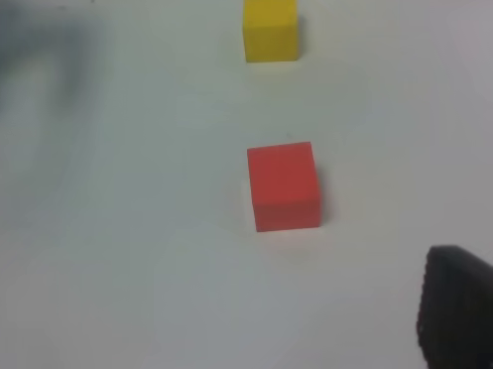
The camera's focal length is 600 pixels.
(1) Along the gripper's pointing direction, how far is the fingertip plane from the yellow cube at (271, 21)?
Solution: approx. 34.1 centimeters
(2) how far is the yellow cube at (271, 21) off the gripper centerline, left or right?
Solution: right 7.7 centimeters
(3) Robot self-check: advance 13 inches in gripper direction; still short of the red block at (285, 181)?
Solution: no
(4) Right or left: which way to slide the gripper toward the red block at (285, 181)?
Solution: right
